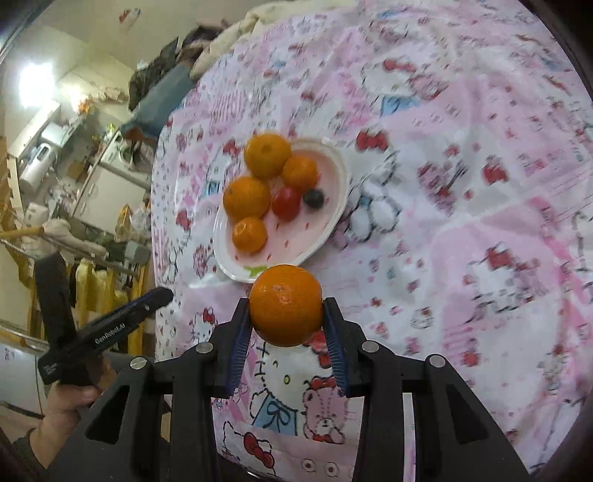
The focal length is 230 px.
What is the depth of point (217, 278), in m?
0.305
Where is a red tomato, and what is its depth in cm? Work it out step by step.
Location: (287, 200)
Opposite edges: (279, 218), (294, 188)
Span in pixels = √((294 − 279)² + (218 − 188)²) = 34 px
True span ≈ 3.8 cm
Depth = focal length × true span / span in pixels = 230 × 3.8 / 34 = 25.7 cm
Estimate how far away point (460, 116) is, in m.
0.155
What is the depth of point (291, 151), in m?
0.288
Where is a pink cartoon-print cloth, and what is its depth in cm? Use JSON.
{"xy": [456, 111], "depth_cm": 15.8}
